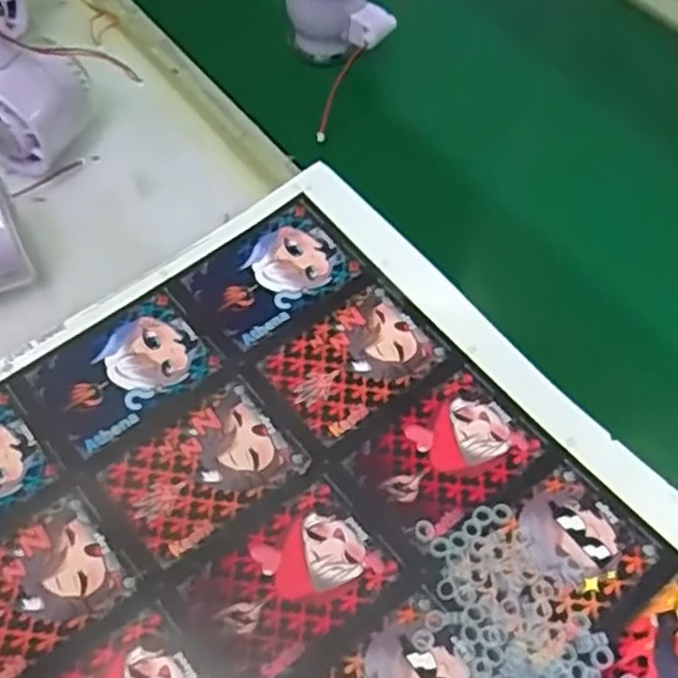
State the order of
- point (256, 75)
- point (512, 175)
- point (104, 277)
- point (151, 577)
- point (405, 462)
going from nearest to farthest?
1. point (151, 577)
2. point (405, 462)
3. point (104, 277)
4. point (512, 175)
5. point (256, 75)

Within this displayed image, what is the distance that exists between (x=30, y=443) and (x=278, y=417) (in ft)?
0.385

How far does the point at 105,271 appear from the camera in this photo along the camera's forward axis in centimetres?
40.0

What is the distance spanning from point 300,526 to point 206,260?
0.517 feet

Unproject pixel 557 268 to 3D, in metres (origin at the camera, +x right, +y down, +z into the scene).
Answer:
(0.195, -0.063, 0.671)

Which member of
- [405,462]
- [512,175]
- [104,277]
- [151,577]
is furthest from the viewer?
[512,175]

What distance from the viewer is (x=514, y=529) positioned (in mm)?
329

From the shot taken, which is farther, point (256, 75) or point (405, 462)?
point (256, 75)

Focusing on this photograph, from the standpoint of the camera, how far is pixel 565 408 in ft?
1.198

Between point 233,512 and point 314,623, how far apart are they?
6.2 cm

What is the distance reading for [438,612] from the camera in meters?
0.310

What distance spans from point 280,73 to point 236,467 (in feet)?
2.807

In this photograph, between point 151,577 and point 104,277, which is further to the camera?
point 104,277

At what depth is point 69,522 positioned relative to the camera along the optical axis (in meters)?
0.328

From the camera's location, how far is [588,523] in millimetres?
333

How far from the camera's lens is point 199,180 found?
441 mm

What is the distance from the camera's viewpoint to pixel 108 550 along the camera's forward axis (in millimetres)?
324

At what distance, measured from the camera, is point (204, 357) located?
373 mm

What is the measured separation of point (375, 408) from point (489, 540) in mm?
82

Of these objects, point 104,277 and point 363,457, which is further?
point 104,277

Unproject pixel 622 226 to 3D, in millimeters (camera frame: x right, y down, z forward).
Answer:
(248, -98, 658)

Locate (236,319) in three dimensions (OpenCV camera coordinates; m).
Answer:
(-0.053, -0.010, 0.384)

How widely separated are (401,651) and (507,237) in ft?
1.457
